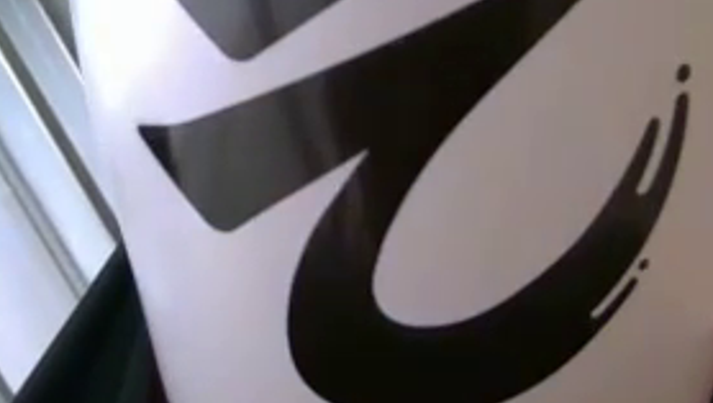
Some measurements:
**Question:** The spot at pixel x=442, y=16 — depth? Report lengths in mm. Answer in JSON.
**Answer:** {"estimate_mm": 57}

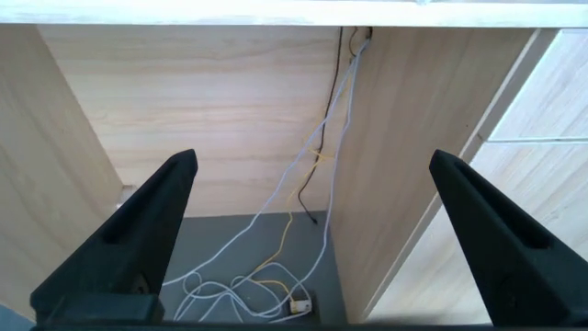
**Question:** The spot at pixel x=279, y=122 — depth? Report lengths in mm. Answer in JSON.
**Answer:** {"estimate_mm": 880}

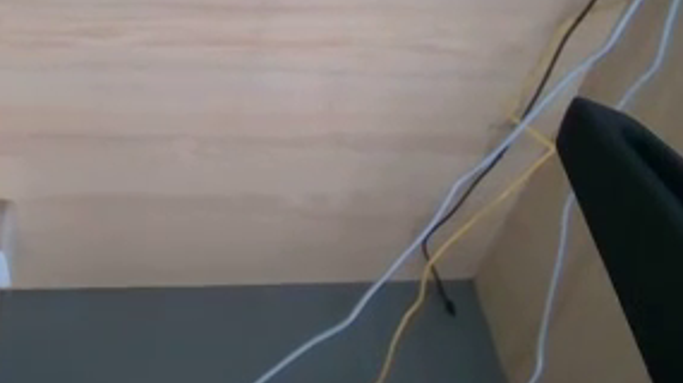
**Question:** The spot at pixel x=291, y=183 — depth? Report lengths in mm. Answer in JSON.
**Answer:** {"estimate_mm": 1013}

